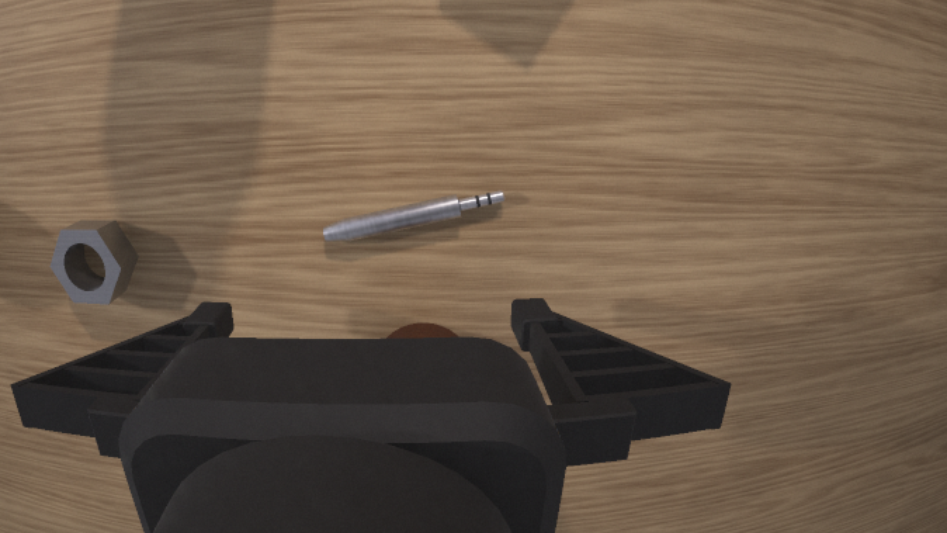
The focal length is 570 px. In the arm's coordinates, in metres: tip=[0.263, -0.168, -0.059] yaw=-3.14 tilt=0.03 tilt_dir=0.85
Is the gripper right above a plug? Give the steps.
Plug: at (406, 217)
Spot straight below the gripper: (375, 287)
Gap right in the picture ~ 0.010 m
Gap up in the picture ~ 0.025 m
Picture right, in the arm's axes = (cos(yaw), sin(yaw)) = (cos(-3.14), sin(-3.14)) = (-1.000, -0.002)
Picture up, in the arm's axes = (-sin(yaw), cos(yaw)) = (0.002, -1.000)
Move = gap right * picture right + gap up * picture up = 0.010 * (-1.000, -0.002) + 0.025 * (0.002, -1.000) = (-0.010, -0.025) m
Target = tip + move = (0.263, -0.168) + (-0.010, -0.025) = (0.253, -0.193) m
Distance to move = sqrt((-0.010)**2 + (-0.025)**2) = 0.027 m
Lined up (within 0.02 m)? 0.027 >= 0.02, so no
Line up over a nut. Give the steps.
Nut: at (79, 269)
Spot straight below the gripper: (375, 287)
Gap right in the picture ~ -0.104 m
Gap up in the picture ~ 0.006 m
Picture right, in the arm's axes = (cos(yaw), sin(yaw)) = (cos(-3.14), sin(-3.14)) = (-1.000, -0.002)
Picture up, in the arm's axes = (-sin(yaw), cos(yaw)) = (0.002, -1.000)
Move = gap right * picture right + gap up * picture up = -0.104 * (-1.000, -0.002) + 0.006 * (0.002, -1.000) = (0.104, -0.006) m
Target = tip + move = (0.263, -0.168) + (0.104, -0.006) = (0.367, -0.174) m
Distance to move = sqrt(0.104**2 + (-0.006)**2) = 0.104 m
Already lined up (within 0.02 m)? 0.104 >= 0.02, so no
